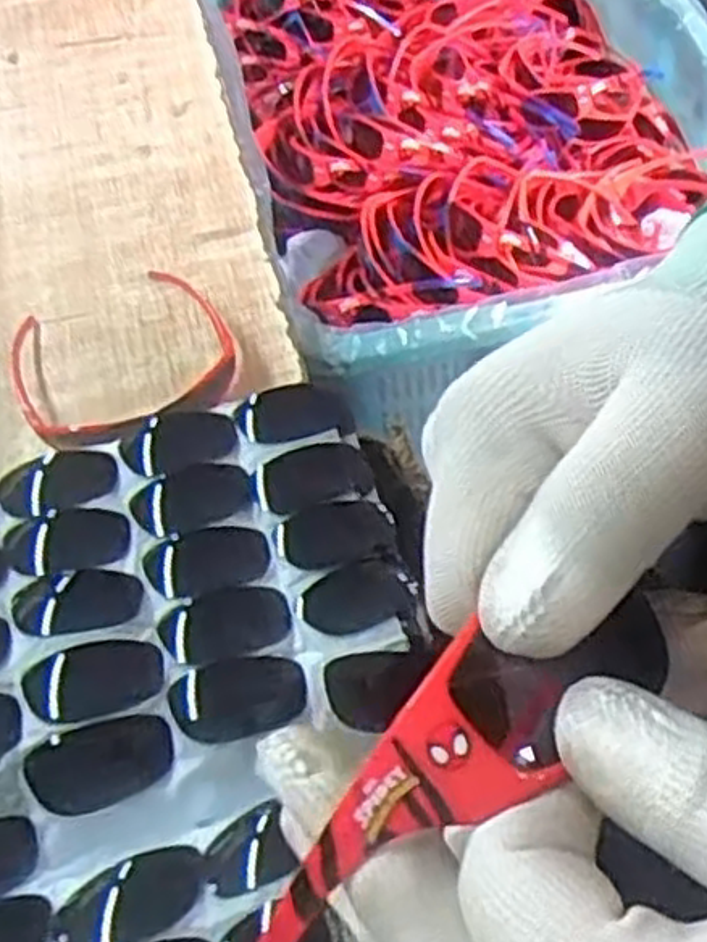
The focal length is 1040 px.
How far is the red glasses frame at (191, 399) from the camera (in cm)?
65.0
